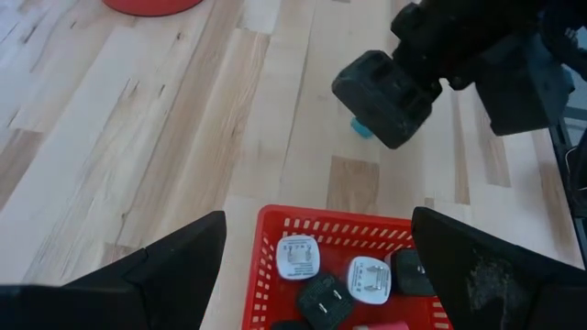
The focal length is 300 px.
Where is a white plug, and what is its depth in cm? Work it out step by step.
Location: (298, 253)
Edge pixels: (298, 235), (298, 280)
Apparent size = 280 − 235 = 45 px
True size ≈ 3.0 cm
Depth = focal length × true size / apparent size = 300 × 3.0 / 45 = 20.0 cm
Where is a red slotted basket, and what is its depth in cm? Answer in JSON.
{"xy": [351, 235], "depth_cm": 21.9}
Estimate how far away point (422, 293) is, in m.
0.200
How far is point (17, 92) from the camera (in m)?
0.290
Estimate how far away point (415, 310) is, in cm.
23.0
